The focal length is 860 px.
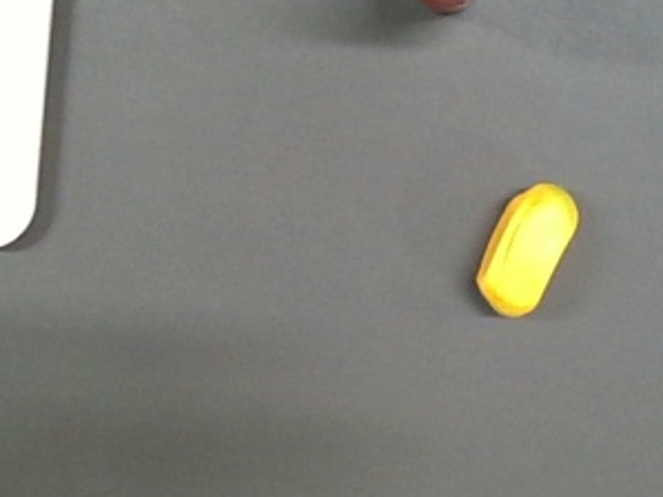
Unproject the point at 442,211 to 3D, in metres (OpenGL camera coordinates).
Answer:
(0.070, 0.023, -0.535)

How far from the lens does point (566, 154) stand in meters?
0.524

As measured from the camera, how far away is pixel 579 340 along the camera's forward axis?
1.776ft

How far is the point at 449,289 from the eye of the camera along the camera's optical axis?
54.2 centimetres

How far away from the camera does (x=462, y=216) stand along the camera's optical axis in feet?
1.754

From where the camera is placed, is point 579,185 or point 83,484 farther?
point 83,484

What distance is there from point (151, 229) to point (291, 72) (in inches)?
5.23

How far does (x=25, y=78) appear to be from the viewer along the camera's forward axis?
0.537 m

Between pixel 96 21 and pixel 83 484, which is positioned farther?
pixel 83 484

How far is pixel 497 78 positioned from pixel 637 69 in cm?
8.5

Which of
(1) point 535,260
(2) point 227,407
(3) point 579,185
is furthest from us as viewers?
(2) point 227,407

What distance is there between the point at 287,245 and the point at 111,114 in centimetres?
13.5

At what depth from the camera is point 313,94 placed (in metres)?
0.529

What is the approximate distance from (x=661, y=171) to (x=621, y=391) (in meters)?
0.143

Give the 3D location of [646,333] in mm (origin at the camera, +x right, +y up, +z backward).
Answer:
(202, -55, -538)

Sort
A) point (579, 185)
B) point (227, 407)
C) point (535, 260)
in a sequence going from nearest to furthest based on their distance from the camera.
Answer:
point (535, 260)
point (579, 185)
point (227, 407)

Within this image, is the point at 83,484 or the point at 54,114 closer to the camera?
the point at 54,114

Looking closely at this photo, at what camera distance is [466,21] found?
51.7 cm

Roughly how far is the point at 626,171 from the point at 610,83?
2.17 inches

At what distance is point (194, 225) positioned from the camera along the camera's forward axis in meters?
0.547

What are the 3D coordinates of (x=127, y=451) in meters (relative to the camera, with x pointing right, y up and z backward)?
(-0.136, -0.136, -0.573)

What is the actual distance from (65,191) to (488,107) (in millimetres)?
270

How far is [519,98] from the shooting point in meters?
0.521
